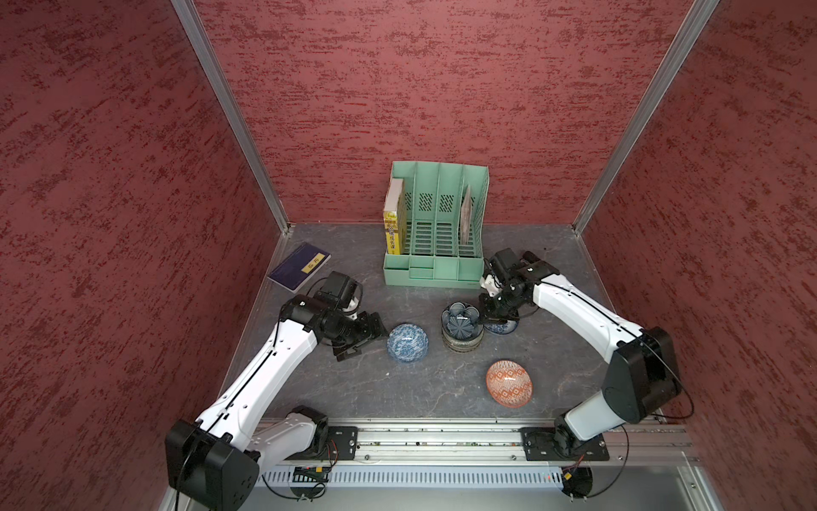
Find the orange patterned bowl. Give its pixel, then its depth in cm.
(508, 382), 84.2 cm
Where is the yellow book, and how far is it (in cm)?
(394, 208), 90.8 cm
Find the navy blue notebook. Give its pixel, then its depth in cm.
(296, 267), 109.2 cm
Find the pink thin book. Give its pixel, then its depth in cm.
(466, 207), 102.7 cm
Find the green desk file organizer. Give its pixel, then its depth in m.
(445, 203), 1.182 m
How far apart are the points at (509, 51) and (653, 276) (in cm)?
73.7
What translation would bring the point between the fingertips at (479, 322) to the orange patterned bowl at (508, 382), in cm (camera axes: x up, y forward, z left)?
-16.4, -0.1, -7.9
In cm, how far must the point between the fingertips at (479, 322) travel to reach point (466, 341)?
6.6
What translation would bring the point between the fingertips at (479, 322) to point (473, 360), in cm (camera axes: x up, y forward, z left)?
-12.3, 5.0, 0.7
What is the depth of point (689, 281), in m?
0.766
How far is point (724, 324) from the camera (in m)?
0.680
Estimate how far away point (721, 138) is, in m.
0.688
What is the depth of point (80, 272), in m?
0.512
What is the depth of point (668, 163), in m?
0.834
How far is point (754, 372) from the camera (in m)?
0.617
